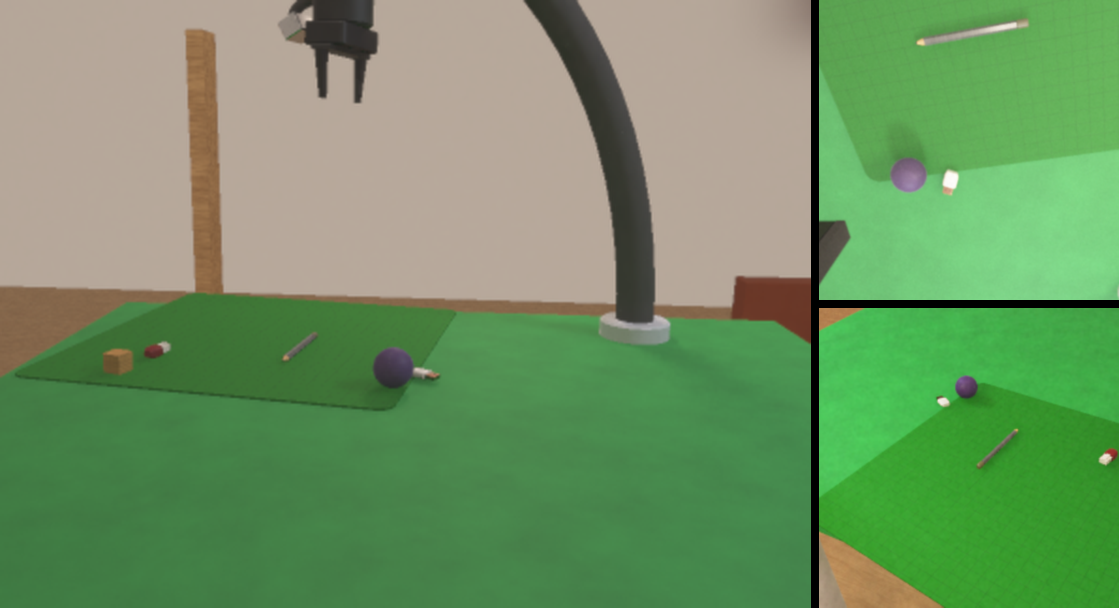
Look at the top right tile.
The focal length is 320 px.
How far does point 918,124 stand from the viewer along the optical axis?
394 millimetres

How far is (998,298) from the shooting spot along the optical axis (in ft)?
1.609

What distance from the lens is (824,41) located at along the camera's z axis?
375 mm

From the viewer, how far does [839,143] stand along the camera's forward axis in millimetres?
423

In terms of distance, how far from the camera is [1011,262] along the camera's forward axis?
0.458 m

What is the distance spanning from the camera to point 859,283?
0.517m
